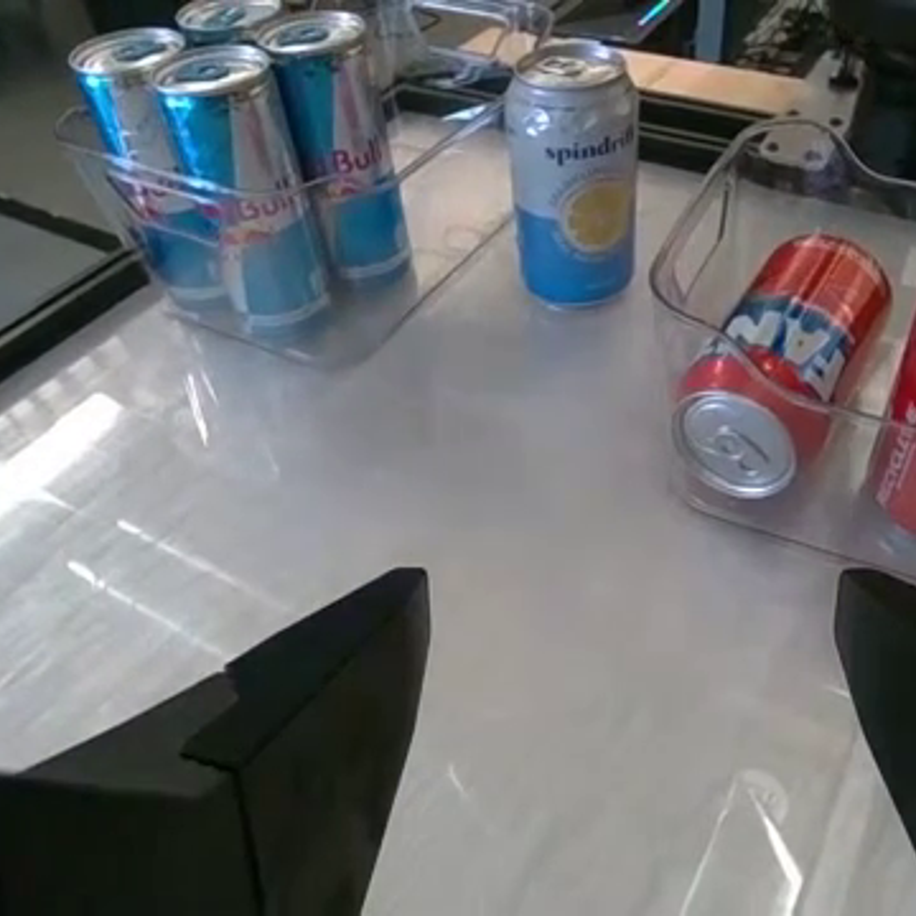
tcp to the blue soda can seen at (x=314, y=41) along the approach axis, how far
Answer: 33.3 cm
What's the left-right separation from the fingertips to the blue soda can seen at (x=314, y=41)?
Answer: 13.2 cm left
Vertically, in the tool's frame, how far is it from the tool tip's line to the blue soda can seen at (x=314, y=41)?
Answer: 11.1 cm up
